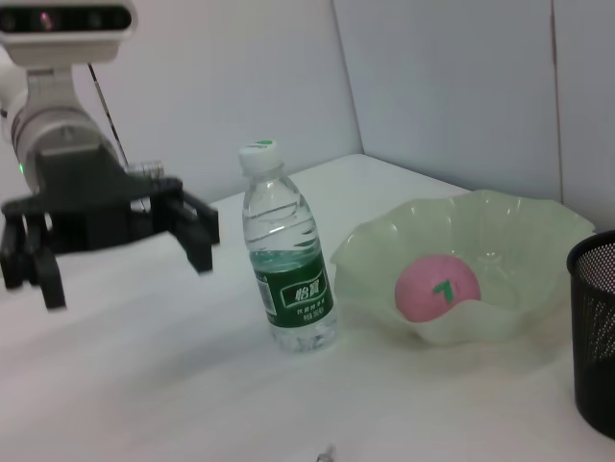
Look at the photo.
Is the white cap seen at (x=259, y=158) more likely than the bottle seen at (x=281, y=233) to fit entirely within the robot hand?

Yes

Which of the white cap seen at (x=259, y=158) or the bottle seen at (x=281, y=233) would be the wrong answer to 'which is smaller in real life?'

The bottle

